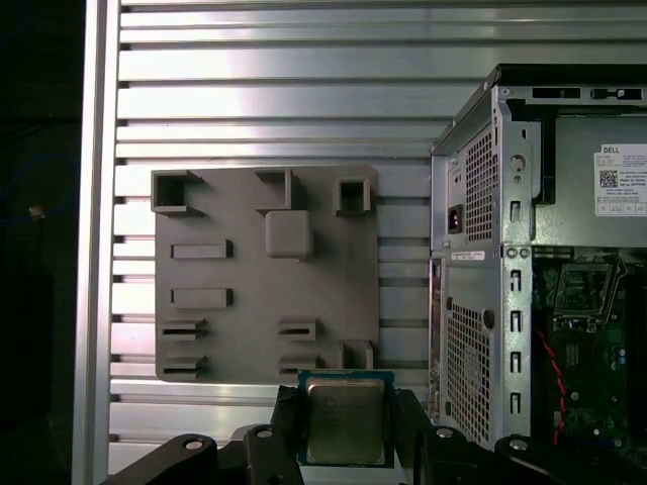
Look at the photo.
- Say the depth of the cpu at (345, 420).
- 15.0 cm
- Of the surface at (446, 465) and the surface at (330, 448), which sits deeper in the scene?
- the surface at (330, 448)
- Where along the depth axis is the surface at (347, 325), counting from the camera?
- 38.4 cm
